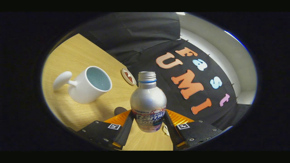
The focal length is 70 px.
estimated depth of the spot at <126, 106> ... 0.336 m
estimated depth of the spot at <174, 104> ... 0.763 m
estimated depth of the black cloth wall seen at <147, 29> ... 0.643 m
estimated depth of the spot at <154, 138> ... 0.315 m
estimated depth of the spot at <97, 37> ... 0.451 m
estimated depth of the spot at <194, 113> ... 0.669 m
